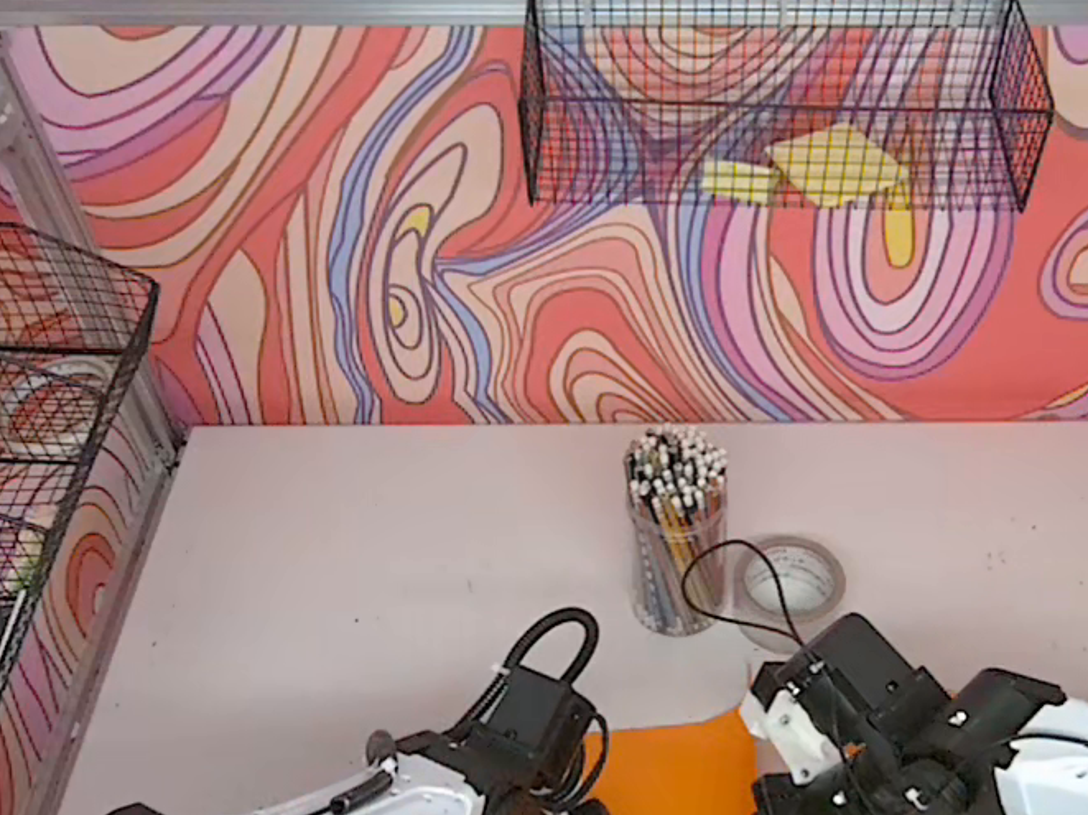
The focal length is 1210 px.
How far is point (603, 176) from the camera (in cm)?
105.8
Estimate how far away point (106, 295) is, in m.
0.871
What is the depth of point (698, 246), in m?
1.115
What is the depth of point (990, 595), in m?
1.110
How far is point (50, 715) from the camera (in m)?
1.066
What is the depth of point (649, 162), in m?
1.043
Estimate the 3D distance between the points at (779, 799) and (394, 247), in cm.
65.0
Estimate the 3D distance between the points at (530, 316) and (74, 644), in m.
0.520
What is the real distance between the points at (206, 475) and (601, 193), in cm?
51.1
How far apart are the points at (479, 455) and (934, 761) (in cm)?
74.5
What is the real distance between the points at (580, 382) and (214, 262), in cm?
36.1
